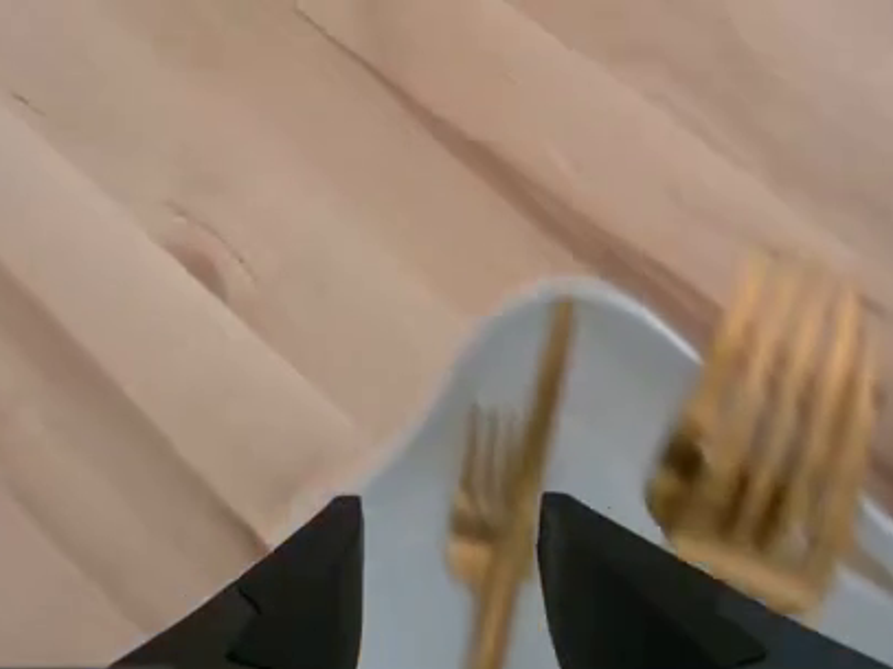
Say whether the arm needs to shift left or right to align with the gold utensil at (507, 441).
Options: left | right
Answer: right
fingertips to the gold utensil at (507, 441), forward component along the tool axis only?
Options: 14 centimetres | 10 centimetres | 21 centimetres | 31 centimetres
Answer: 10 centimetres
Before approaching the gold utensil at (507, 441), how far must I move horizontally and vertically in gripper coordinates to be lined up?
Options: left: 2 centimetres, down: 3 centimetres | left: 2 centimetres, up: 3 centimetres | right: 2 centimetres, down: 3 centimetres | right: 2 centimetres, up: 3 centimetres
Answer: right: 2 centimetres, down: 3 centimetres
